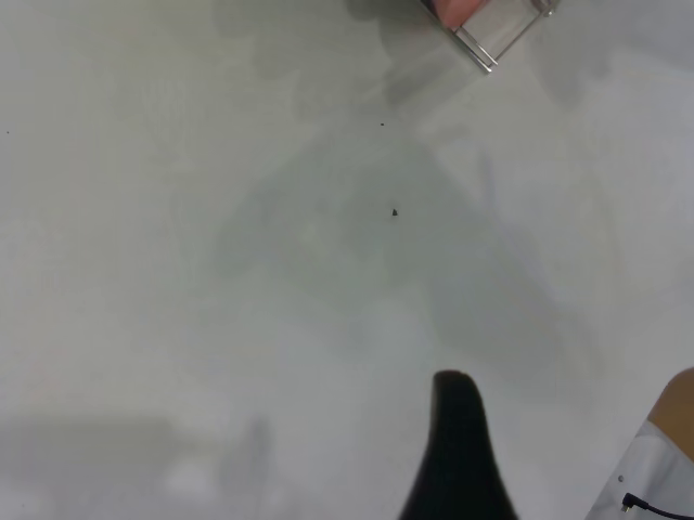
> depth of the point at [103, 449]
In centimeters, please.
36.9 cm
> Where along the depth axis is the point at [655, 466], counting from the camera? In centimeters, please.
55.9 cm
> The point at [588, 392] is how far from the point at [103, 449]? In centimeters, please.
33.0 cm
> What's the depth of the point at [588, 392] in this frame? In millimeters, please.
488 mm
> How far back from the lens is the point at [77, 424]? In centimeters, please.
36.7 cm
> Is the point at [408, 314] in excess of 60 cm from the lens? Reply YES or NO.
NO
